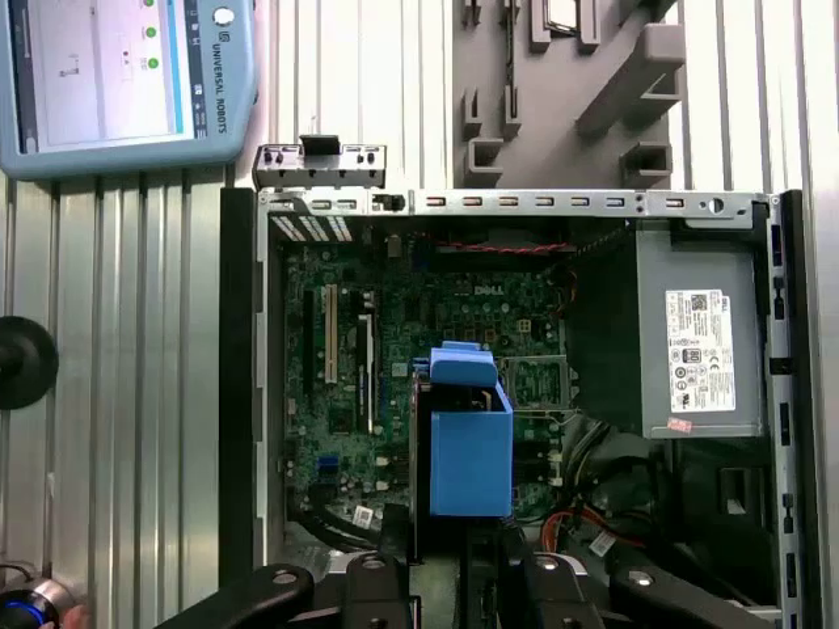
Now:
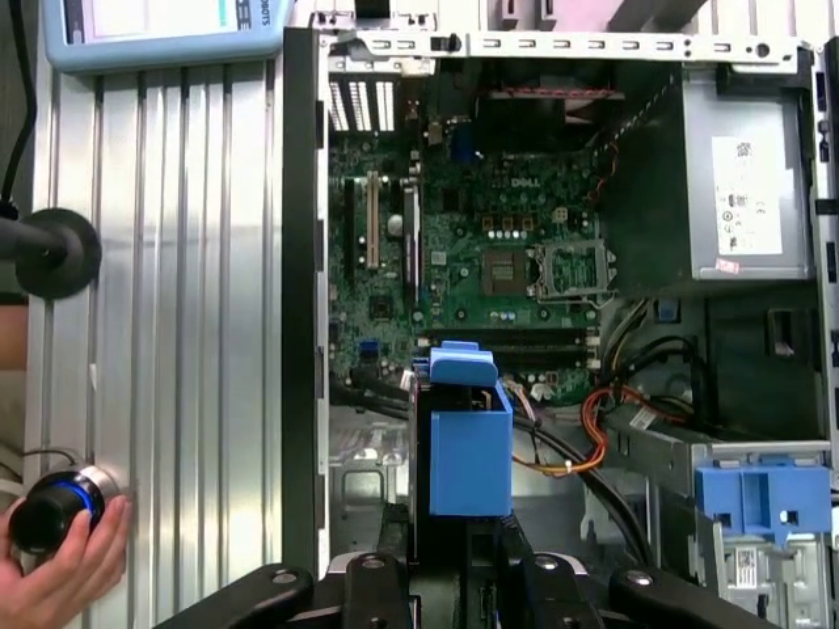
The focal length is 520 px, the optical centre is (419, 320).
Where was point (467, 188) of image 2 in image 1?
[429, 296]
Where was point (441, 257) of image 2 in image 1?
[402, 369]
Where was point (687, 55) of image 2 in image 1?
[639, 211]
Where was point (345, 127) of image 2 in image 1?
[302, 239]
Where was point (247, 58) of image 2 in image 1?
[204, 164]
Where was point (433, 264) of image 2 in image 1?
[394, 376]
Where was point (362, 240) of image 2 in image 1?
[320, 353]
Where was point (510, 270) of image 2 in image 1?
hidden
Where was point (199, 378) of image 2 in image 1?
[159, 488]
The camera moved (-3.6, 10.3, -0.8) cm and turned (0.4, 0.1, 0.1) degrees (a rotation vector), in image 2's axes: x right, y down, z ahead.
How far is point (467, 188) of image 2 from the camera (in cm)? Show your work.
Match in image 1: (429, 296)
Lens distortion: small
Without the rotation = (429, 296) rotated by (-0.4, -0.1, -0.1) degrees = (428, 300)
Shift in y = 300 - 188 = 112 px
Pixels from centre = 300 - 320 = -20 px
Depth = (focal length · move down - pixels from centre · move ahead) / shift = (520 · 10.3 - (-20) · (-0.8)) / 112 = (5356 - 16) / 112 = 5340 / 112 = 47.7 cm
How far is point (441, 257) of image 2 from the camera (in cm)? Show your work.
Match in image 1: (402, 369)
Lens distortion: small
Without the rotation = (402, 369) rotated by (-0.4, -0.1, -0.1) degrees = (401, 373)
Shift in y = 373 - 257 = 116 px
Pixels from centre = 373 - 320 = 53 px
Depth = (focal length · move down - pixels from centre · move ahead) / shift = (520 · 10.3 - 53 · (-0.8)) / 116 = (5356 - (-42.4)) / 116 = 5398.4 / 116 = 46.5 cm
